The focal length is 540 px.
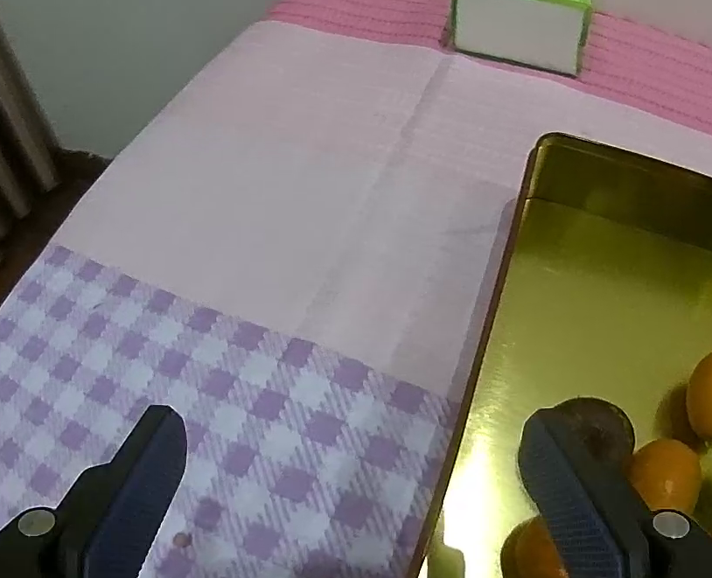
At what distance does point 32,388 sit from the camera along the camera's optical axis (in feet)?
0.744

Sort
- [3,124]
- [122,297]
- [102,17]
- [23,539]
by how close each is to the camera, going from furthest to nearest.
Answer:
[3,124] > [102,17] > [122,297] > [23,539]

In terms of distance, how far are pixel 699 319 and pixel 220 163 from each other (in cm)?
27.8

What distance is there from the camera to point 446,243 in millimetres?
264

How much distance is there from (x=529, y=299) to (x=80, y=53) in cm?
79.8

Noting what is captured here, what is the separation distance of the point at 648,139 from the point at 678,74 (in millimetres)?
106

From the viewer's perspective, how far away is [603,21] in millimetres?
392

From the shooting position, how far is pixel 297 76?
0.349m

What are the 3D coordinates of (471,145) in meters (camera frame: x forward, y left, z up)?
(0.304, -0.068, 0.084)

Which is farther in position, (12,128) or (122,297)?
(12,128)

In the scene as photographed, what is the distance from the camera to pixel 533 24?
1.059 feet

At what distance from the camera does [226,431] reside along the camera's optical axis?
0.703 ft

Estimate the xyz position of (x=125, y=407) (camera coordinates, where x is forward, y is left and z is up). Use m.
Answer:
(0.222, 0.103, -0.054)

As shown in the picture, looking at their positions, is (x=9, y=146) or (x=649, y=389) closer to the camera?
(x=649, y=389)

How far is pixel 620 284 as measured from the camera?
0.804 ft

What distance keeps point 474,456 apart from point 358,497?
49 millimetres

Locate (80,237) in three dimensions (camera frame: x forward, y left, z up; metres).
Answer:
(0.277, 0.157, 0.028)

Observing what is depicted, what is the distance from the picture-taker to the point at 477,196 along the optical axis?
281 millimetres

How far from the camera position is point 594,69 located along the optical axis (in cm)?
35.3

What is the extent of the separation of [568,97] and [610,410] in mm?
237

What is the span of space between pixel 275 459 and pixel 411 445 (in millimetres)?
55

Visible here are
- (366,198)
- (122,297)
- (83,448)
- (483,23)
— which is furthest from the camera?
(483,23)
